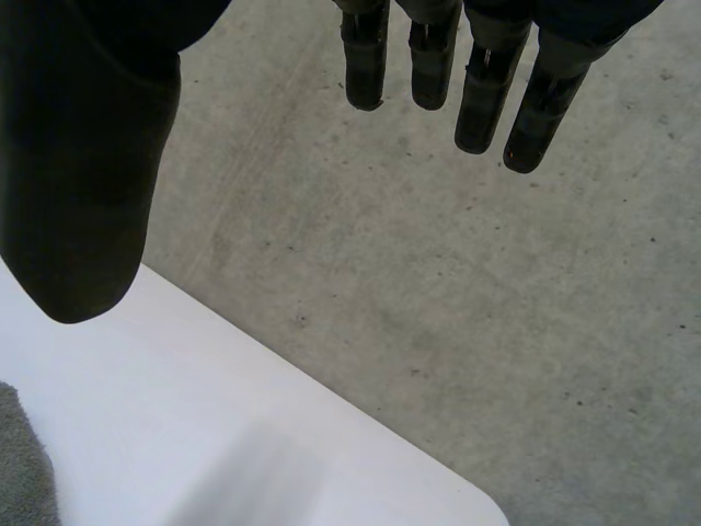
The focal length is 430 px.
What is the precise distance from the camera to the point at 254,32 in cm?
66.3

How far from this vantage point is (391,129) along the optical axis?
64.5 centimetres

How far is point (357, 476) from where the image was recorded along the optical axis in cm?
57.8

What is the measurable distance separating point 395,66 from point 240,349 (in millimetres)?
494

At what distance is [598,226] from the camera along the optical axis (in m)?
0.608

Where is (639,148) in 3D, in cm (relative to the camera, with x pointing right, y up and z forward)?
(40.0, 15.2, 58.4)

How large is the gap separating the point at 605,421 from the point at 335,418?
40.6 centimetres

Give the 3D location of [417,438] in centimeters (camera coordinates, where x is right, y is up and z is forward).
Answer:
(11.7, -29.4, 70.6)

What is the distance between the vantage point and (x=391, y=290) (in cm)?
68.0

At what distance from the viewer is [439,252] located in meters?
0.657

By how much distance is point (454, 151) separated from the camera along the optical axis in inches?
24.95

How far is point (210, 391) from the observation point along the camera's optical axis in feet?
1.918

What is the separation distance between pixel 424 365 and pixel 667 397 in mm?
351

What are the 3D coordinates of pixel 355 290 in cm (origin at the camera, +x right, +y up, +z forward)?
(1.4, -5.0, 69.1)

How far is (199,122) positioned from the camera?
701 mm

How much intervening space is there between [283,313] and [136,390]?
0.256 m

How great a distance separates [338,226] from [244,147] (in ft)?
0.651

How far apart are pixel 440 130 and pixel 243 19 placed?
35.1 centimetres
